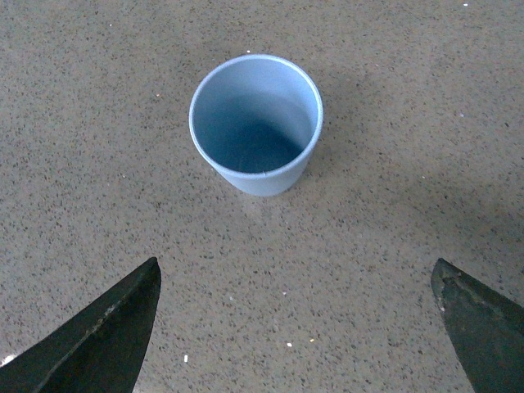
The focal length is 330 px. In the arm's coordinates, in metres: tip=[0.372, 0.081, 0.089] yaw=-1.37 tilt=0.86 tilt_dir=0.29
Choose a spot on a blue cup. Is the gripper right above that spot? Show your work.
Blue cup: at (255, 110)
Where the gripper would land: (290, 298)
Gap right in the image ≈ -0.023 m
Gap up in the image ≈ 0.131 m
Image right, in the arm's axes = (cos(yaw), sin(yaw)) = (cos(-1.37), sin(-1.37)) = (0.199, -0.980)
Image up, in the arm's axes = (-sin(yaw), cos(yaw)) = (0.980, 0.199)
Move = gap right * image right + gap up * image up = -0.023 * (0.199, -0.980) + 0.131 * (0.980, 0.199) = (0.124, 0.049) m
Target = tip + move = (0.372, 0.081) + (0.124, 0.049) = (0.496, 0.130) m
Distance to move = sqrt(0.124^2 + 0.049^2) = 0.133 m
Lined up (within 0.02 m)? 0.133 >= 0.02, so no
